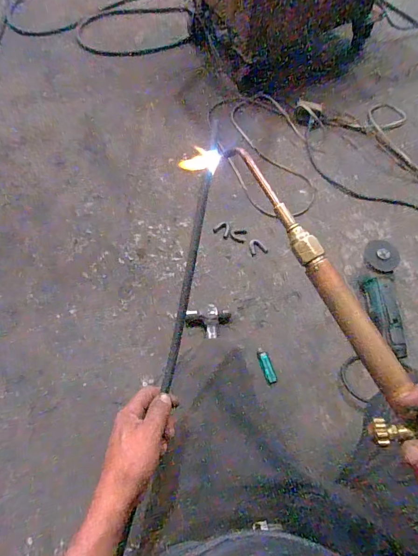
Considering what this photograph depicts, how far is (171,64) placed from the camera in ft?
3.90

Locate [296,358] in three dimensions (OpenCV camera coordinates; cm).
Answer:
(21.3, 19.6, 83.5)

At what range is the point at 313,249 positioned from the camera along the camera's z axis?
0.34m

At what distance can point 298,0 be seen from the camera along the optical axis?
3.496 ft

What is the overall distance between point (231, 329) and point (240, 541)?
456 mm

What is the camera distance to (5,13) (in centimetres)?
132.6

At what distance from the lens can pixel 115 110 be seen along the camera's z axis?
1.16 metres

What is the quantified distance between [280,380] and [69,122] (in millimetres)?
1047

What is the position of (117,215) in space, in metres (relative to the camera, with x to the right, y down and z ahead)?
(-0.260, -0.178, 0.983)

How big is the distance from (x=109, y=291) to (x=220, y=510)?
573mm

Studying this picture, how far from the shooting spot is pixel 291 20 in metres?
1.10

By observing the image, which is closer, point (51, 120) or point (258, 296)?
point (258, 296)

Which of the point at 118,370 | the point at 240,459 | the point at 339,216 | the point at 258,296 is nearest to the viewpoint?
the point at 240,459

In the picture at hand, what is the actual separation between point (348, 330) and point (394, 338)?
563 millimetres

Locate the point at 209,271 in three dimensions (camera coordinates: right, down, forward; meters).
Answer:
(0.001, -0.017, 0.917)

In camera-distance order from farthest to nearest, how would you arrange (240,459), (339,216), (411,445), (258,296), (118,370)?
(339,216) → (258,296) → (118,370) → (240,459) → (411,445)

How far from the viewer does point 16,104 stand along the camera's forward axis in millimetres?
1176

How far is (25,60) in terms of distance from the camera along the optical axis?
1290mm

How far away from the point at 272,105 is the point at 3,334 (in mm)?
1057

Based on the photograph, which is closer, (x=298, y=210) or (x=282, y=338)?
(x=282, y=338)

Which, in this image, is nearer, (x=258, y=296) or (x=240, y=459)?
(x=240, y=459)

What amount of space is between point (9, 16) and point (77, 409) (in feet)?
4.93

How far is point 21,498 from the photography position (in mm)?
688
